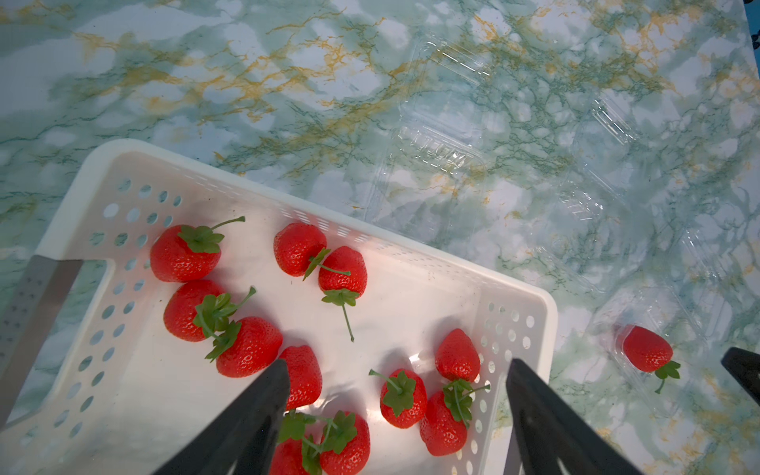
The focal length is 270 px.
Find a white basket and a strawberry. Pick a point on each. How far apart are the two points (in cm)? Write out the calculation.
White basket: pixel (159, 393), depth ≈ 20.3 cm
Strawberry: pixel (186, 253), depth ≈ 18.5 cm
Gap in the image plane ≈ 10.8 cm
Depth gap = 20.3 - 18.5 = 1.8 cm
Distance = √(gap in the image plane² + depth gap²) = √(10.8² + 1.8²) = 10.9 cm
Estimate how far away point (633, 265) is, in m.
0.324
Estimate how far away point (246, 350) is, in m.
0.190
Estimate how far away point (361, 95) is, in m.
0.261
